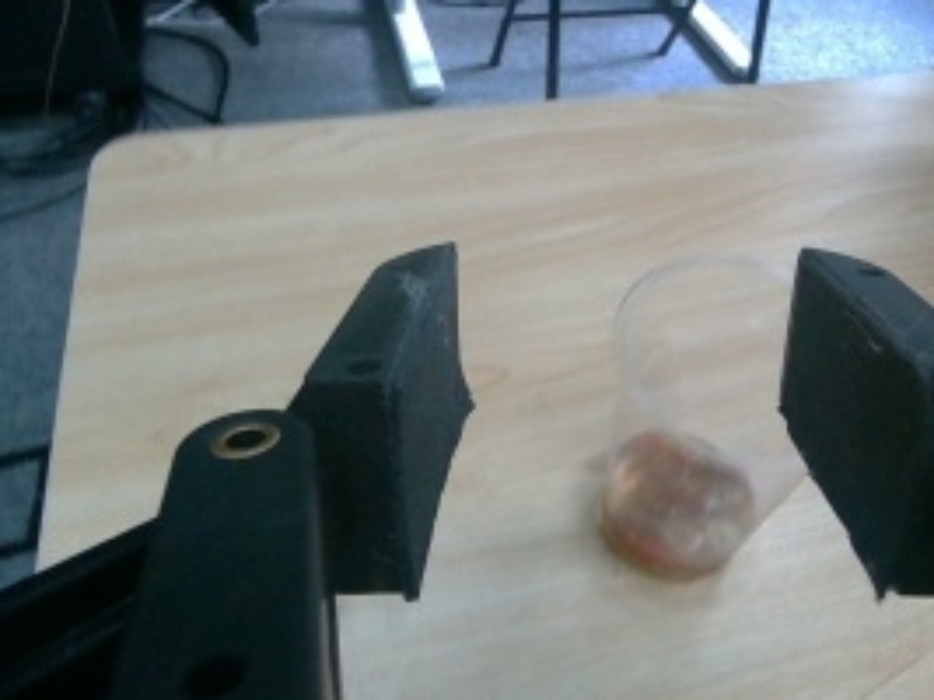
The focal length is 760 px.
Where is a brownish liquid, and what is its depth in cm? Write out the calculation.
Location: (676, 509)
Edge pixels: (605, 485), (749, 528)
Span in the image = √((749 - 605)² + (528 - 485)²) = 150 px
True span ≈ 4.6 cm
Depth = focal length × true span / span in the image = 760 × 4.6 / 150 = 23.3 cm
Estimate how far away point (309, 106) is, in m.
1.517
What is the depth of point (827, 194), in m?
0.424
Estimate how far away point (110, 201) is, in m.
0.357
